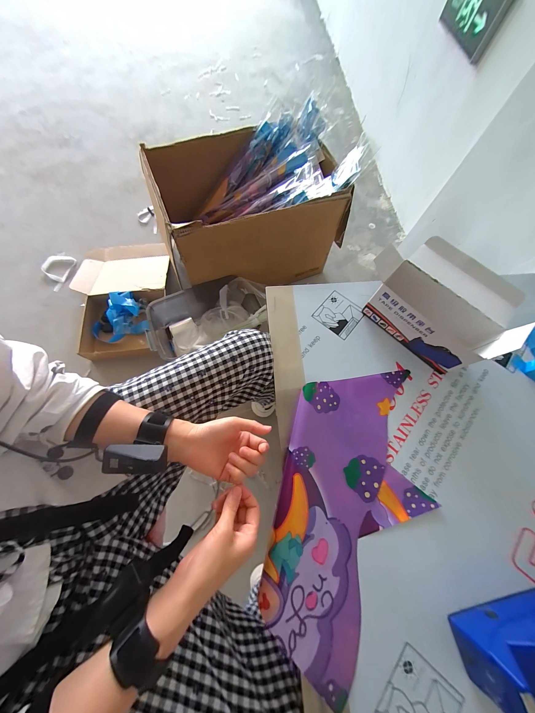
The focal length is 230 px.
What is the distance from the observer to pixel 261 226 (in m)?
0.730

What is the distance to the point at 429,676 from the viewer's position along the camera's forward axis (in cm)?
33.0

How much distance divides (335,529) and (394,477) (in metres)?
0.137

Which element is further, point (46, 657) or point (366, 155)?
point (366, 155)

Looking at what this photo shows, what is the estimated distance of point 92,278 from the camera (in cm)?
103.3

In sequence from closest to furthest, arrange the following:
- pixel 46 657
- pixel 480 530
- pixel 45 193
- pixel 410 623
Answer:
pixel 46 657
pixel 410 623
pixel 480 530
pixel 45 193

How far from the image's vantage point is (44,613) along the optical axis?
0.802ft

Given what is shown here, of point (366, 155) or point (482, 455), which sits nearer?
point (482, 455)

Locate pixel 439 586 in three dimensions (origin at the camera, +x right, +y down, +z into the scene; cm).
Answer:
(27.3, 36.5, 36.6)

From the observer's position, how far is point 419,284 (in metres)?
0.448

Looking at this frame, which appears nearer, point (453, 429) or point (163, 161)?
point (453, 429)

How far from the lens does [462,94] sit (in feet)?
3.137

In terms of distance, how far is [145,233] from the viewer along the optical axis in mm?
1188

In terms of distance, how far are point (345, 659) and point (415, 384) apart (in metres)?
0.445

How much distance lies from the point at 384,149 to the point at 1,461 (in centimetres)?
183.8

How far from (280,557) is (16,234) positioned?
1820mm

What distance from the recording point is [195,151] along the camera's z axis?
0.849 m

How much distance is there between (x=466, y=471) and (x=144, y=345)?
1.085 meters

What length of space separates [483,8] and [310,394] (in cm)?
147.3

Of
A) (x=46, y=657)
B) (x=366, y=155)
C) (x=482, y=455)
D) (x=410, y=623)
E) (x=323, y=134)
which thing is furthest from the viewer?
(x=323, y=134)

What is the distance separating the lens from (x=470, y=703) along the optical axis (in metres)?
0.317

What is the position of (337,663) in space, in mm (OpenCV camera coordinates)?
(98, 430, 323)

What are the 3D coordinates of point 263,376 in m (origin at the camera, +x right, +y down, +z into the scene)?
(-0.008, 0.039, 0.446)
